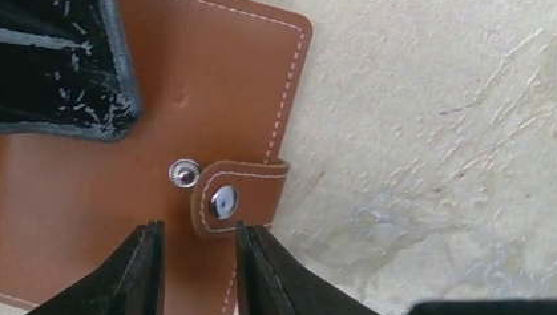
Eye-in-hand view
1. distance from camera to the spot at [411, 293] in millimeters? Roughly is fine. Use a full sentence.
The estimated depth of the spot at [411, 293] from the camera is 208 millimeters.
2. Compare the depth of the spot at [395, 204] and the spot at [258, 63]; which is closer to the camera? Use a full sentence.
Between the spot at [395, 204] and the spot at [258, 63], the one closer to the camera is the spot at [258, 63].
3. How far into the scene is the spot at [217, 302], counting from the camera in millimeters? Roughly is fine. Use a full sentence.
Relative to the camera, the spot at [217, 302] sits at a depth of 179 millimeters.
4. Estimate, in the real 3D scene, the distance from the spot at [411, 293] to the spot at [370, 73]. [millimeters] Roughly is fine. Use a full sentence.
In the real scene, the spot at [411, 293] and the spot at [370, 73] are separated by 79 millimeters, point to point.
5. So how far is the spot at [41, 160] from the spot at [452, 79] in millimeters? Roughly is fine. Use a full sentence.
The direct distance between the spot at [41, 160] and the spot at [452, 79] works out to 128 millimeters.
6. How far off is the spot at [41, 160] from whoever took this picture in millimeters? Roughly is fine. Use a full sentence.
The spot at [41, 160] is at a depth of 160 millimeters.
7. I want to know how far the spot at [452, 79] is from the camera. [millimeters] Roughly is fine. Use a full sentence.
The spot at [452, 79] sits 188 millimeters from the camera.
